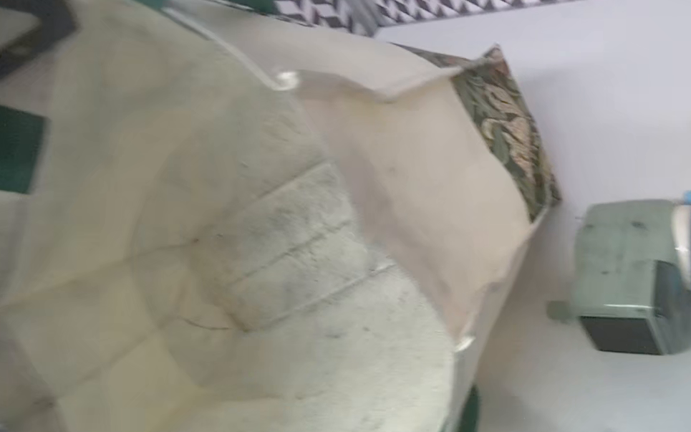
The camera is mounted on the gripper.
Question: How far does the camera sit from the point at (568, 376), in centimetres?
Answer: 27.4 centimetres

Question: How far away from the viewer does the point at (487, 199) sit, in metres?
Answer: 0.247 metres

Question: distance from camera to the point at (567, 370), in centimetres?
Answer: 27.6 centimetres

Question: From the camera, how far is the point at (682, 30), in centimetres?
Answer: 39.3 centimetres

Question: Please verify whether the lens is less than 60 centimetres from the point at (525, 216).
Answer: yes

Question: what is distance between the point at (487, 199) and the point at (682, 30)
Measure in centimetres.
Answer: 31.7 centimetres

